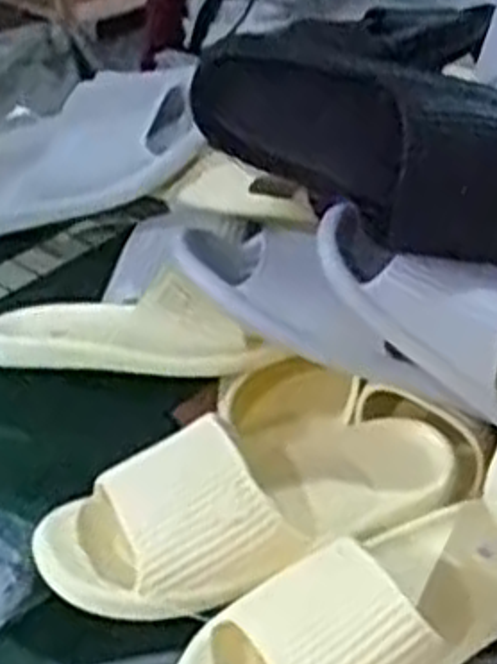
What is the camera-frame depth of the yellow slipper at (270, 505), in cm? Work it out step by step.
Edges: (53, 593), (426, 423)
Actual span across the line of sight: about 25.9 cm
Span in pixels = sqrt((426 - 53)^2 + (593 - 423)^2) = 410 px
Focal length: about 1160 px
Distance from the camera = focal length * actual span / span in pixels = 1160 * 25.9 / 410 = 73.3 cm
